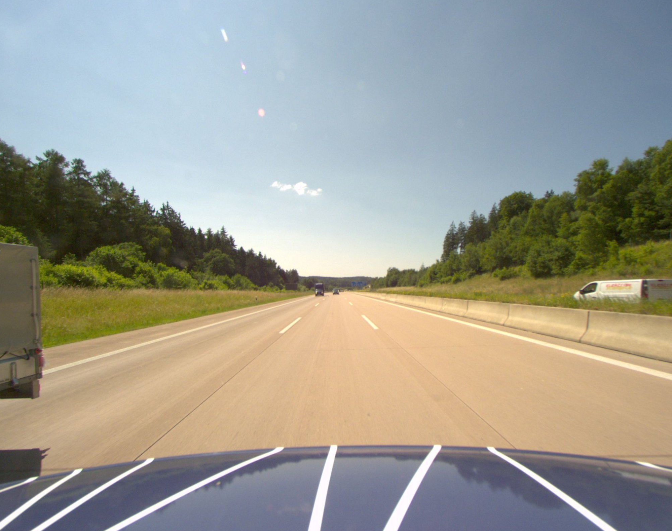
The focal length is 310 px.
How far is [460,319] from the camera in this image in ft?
47.8

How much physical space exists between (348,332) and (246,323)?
682 cm

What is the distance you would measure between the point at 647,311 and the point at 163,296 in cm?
2840

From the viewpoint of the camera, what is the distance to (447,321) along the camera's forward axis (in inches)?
539

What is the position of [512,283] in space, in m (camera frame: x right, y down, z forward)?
(32.37, 3.69, 56.55)

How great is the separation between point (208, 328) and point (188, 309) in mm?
11294

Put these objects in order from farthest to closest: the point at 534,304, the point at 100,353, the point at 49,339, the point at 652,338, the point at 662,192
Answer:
the point at 662,192, the point at 534,304, the point at 100,353, the point at 652,338, the point at 49,339

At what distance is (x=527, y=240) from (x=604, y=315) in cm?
6899

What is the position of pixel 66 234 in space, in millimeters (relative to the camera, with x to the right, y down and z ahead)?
(-49855, -5450, 56925)

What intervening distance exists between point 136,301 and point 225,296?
1697 centimetres

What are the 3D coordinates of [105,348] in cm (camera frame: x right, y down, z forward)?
(-723, 264, 934)

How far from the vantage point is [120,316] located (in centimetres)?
1644

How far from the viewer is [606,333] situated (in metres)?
6.97

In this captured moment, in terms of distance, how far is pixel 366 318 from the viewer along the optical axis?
16.3 metres

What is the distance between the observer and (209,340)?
10365mm

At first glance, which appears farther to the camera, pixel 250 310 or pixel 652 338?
pixel 250 310

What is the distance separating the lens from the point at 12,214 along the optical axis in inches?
2107

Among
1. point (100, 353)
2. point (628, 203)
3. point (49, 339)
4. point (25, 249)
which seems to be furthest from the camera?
point (628, 203)

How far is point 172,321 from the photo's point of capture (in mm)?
17719

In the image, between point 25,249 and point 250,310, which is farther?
point 25,249

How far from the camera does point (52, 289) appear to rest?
138 inches

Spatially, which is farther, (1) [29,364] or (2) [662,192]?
(2) [662,192]

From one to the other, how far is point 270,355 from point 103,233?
7136cm
